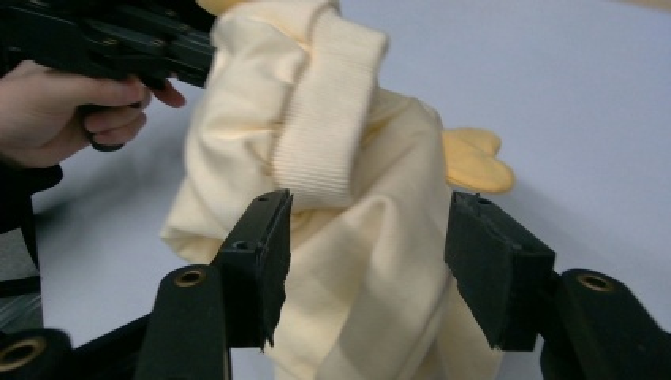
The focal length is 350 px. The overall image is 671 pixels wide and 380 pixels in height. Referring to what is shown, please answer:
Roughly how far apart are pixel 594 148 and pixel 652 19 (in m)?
0.137

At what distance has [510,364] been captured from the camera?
160mm

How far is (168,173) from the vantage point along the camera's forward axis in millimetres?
306

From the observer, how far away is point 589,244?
18.2 centimetres

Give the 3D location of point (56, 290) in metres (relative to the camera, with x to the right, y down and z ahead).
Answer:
(-0.217, 0.078, 0.266)

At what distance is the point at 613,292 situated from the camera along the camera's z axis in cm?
6.2

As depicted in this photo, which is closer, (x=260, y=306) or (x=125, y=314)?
(x=260, y=306)

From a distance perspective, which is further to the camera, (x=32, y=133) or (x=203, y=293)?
(x=32, y=133)

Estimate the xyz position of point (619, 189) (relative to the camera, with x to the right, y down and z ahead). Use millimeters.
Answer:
(162, 0, 194)

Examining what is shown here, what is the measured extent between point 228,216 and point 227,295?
0.280 ft

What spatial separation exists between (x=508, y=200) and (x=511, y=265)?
0.512ft

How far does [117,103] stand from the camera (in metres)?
0.216

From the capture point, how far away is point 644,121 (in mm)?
214

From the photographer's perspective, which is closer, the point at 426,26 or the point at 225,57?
the point at 225,57

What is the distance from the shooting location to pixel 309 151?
0.133m

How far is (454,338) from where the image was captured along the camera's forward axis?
0.170m

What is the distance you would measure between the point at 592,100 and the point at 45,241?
45.0 centimetres
